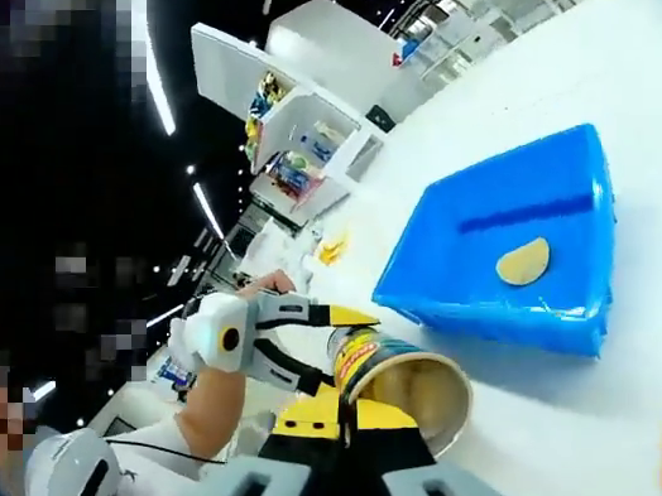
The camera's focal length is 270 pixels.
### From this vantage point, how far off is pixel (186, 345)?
Looking through the camera, pixel (186, 345) is about 8.7 inches away.

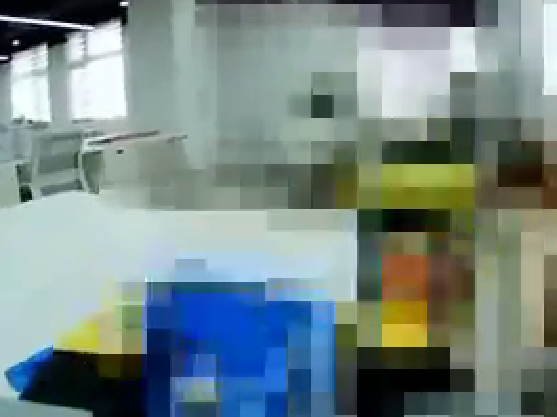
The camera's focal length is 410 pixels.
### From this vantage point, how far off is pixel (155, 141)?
Looking through the camera, pixel (155, 141) is about 140.5 inches away.

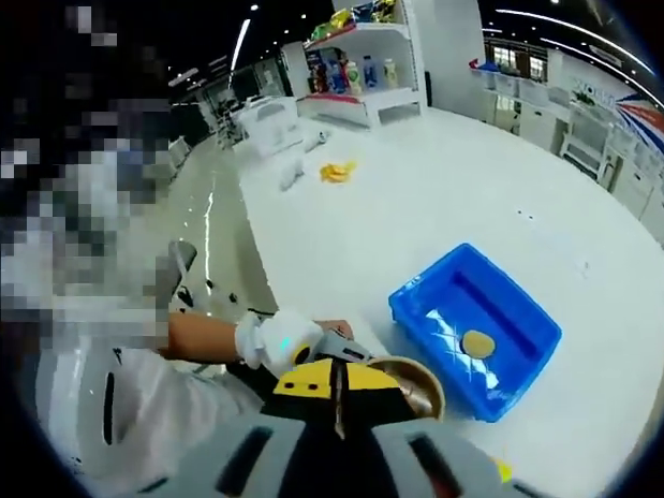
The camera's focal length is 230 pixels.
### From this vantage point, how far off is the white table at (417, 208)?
Looking through the camera, the white table at (417, 208) is about 20.0 inches away.

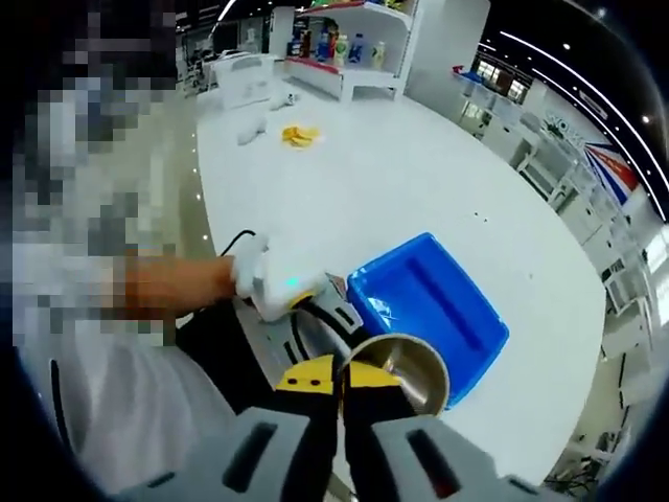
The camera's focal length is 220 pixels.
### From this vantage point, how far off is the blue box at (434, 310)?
Looking through the camera, the blue box at (434, 310) is about 13.6 inches away.

